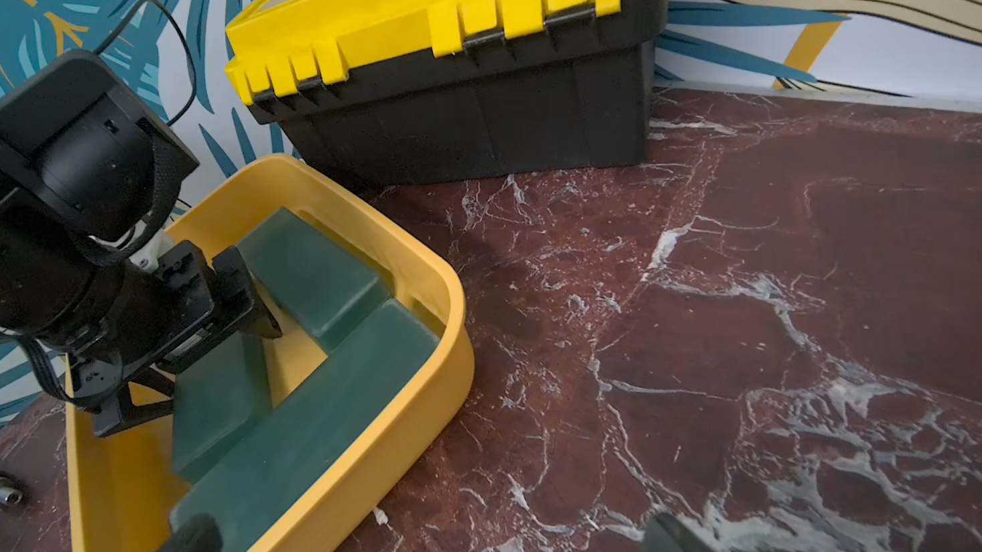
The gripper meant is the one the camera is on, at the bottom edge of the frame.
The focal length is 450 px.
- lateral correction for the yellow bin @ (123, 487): Left
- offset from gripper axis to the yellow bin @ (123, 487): Left by 8 inches, down by 6 inches
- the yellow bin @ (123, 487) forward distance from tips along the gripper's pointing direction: 6 inches
